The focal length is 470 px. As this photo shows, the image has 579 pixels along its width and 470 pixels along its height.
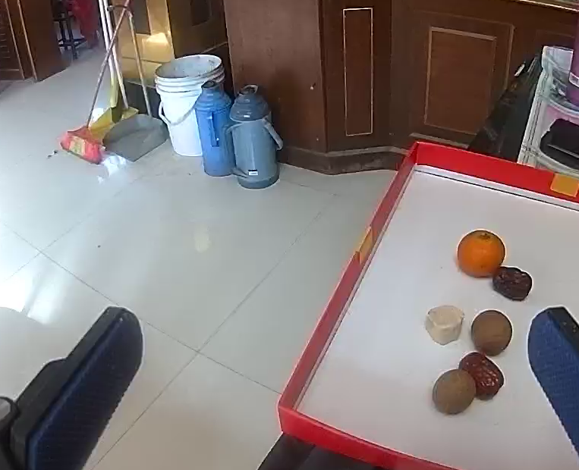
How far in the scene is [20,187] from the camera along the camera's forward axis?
190.0 centimetres

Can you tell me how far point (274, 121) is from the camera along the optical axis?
175.2cm

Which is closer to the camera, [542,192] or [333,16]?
[542,192]

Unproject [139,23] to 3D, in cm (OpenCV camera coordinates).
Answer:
(-71.5, -94.6, 191.5)

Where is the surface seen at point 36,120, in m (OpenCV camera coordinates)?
(-1.529, -0.629, 2.442)

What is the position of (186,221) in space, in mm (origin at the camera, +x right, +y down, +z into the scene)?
(-365, -42, 1623)

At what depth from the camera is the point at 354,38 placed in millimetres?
1433

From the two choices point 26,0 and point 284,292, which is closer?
point 284,292

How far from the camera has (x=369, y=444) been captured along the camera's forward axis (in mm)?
190

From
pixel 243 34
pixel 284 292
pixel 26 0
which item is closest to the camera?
pixel 284 292

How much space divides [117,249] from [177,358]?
1.764 ft

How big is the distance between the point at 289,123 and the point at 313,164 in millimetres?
183

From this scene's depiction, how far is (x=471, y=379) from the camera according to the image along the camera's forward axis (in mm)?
216

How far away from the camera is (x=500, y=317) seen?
0.24 m

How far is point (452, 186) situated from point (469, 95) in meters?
1.21

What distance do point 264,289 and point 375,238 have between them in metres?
1.06

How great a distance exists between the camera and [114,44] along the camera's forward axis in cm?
196.6

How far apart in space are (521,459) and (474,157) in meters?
0.24

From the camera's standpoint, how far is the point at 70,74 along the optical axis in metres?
3.00

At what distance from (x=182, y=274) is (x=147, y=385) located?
40.0cm

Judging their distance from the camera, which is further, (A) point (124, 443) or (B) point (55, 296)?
(B) point (55, 296)

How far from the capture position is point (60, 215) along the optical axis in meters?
1.71

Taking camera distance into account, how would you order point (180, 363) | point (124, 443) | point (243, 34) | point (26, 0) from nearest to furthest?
point (124, 443)
point (180, 363)
point (243, 34)
point (26, 0)
